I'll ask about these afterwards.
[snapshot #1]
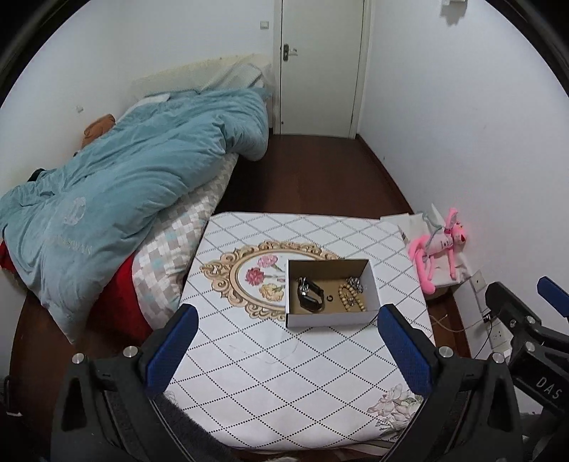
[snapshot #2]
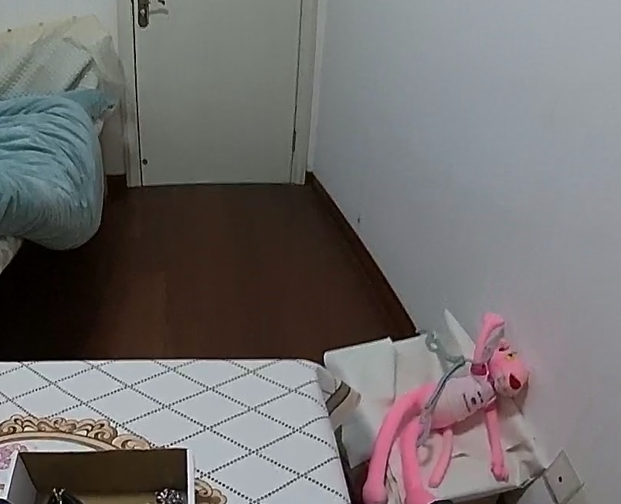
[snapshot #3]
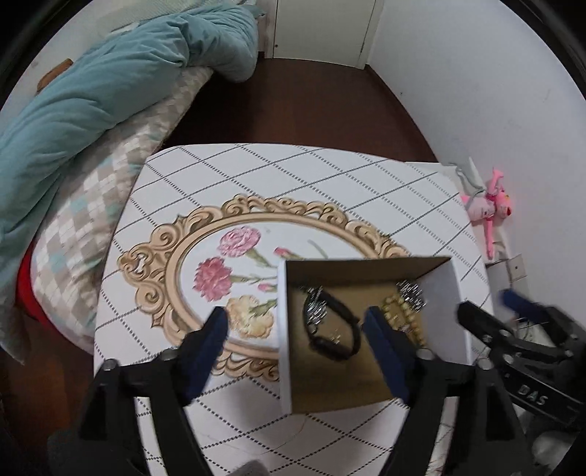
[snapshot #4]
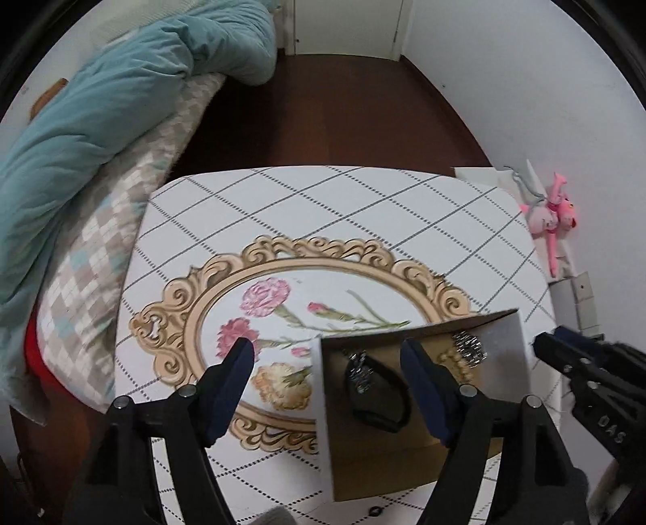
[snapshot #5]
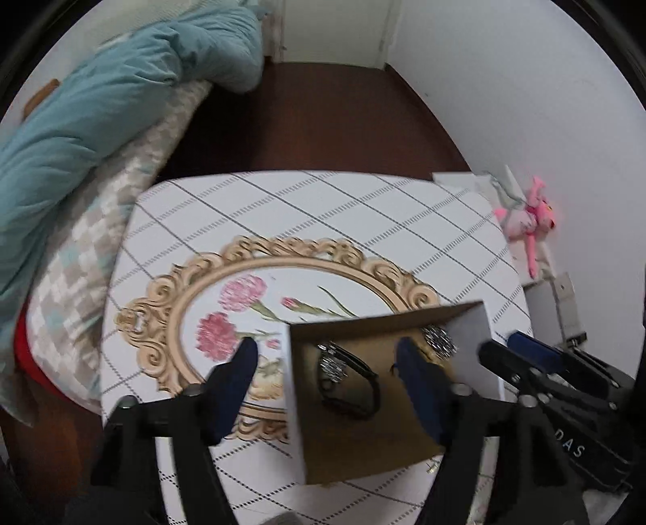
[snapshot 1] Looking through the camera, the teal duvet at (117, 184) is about 417 mm away.
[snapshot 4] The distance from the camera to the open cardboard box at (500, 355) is 184 mm.
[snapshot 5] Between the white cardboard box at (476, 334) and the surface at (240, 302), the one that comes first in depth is the white cardboard box at (476, 334).
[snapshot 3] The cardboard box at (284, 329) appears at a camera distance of 150 mm.
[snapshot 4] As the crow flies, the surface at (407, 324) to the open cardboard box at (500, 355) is 103 mm.
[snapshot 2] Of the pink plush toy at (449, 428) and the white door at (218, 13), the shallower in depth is the pink plush toy.
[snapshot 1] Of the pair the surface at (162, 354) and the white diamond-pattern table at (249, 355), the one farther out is the white diamond-pattern table at (249, 355).
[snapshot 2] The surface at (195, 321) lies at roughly 1436 mm from the camera.
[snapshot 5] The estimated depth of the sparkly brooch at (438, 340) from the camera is 234 mm.
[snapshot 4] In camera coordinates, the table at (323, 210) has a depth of 271 mm.
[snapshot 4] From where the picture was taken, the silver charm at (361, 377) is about 203 mm away.
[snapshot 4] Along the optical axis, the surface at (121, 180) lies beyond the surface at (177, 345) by 53 mm.
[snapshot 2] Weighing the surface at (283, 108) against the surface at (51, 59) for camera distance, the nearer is the surface at (51, 59).
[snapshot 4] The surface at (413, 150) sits 974 mm from the camera.
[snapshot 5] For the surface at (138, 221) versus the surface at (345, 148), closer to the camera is the surface at (138, 221).
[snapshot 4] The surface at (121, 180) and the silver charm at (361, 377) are 417 mm apart.
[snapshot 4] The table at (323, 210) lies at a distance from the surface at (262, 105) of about 1175 mm.
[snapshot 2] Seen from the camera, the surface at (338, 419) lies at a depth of 696 mm.
